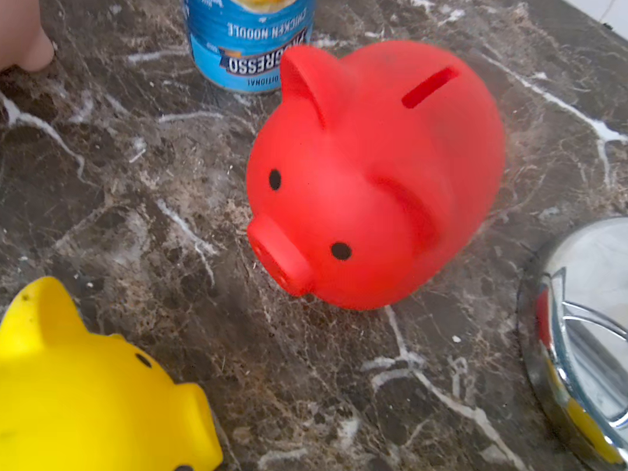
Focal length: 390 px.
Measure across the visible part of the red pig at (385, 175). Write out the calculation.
Physical size ~ 9.9 cm
Endpoints: (254, 144), (493, 202)
Apparent size = sqrt((493 - 254)**2 + (202 - 144)**2) = 246 px
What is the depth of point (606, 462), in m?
0.192
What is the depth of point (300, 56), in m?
0.131
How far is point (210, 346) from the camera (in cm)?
20.7
